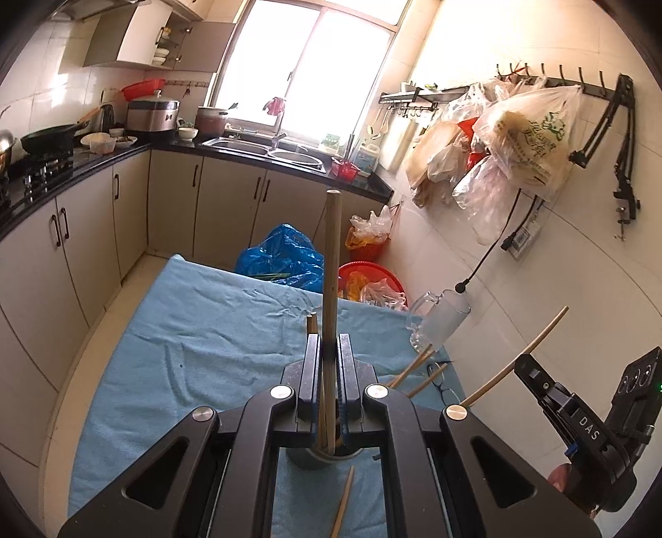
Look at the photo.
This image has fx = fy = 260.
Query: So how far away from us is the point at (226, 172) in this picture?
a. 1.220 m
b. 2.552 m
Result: a.
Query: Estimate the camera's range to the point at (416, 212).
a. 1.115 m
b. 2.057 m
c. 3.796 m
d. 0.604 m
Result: a.
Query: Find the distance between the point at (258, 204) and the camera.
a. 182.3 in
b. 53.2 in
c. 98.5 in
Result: b.
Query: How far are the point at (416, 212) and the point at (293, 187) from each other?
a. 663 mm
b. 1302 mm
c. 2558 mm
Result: a.
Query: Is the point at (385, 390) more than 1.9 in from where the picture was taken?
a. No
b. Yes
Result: b.
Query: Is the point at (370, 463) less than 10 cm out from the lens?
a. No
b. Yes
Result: a.
